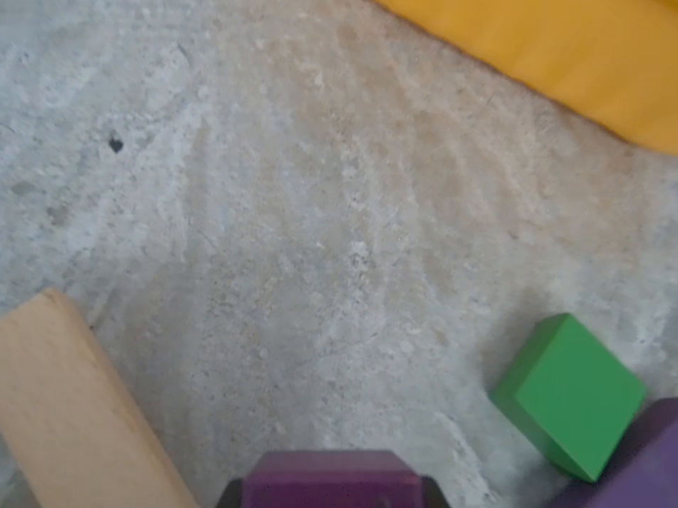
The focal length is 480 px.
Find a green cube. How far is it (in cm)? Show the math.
Location: (567, 394)
Opposite edges: (536, 446), (604, 346)
Apparent span = √((604 - 536)² + (446 - 346)²) = 121 px
Physical span ≈ 3.2 cm
Depth = focal length · physical span / apparent span = 480 · 3.2 / 121 = 12.7 cm
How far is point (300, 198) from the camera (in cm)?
15.2
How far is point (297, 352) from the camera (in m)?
0.138
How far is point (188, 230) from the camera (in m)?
0.144
